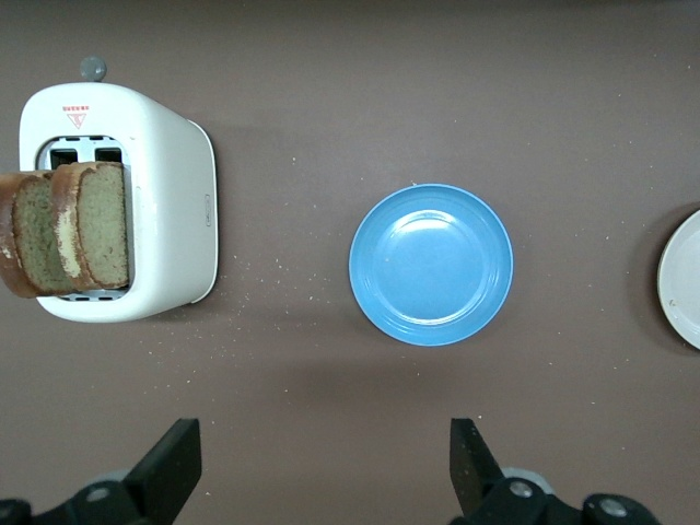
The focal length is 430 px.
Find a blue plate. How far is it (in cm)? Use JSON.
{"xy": [431, 252], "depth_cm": 53.1}
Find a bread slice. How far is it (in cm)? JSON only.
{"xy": [85, 188], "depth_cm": 32.2}
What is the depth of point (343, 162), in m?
0.531
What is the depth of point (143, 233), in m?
0.382
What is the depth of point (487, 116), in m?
0.522
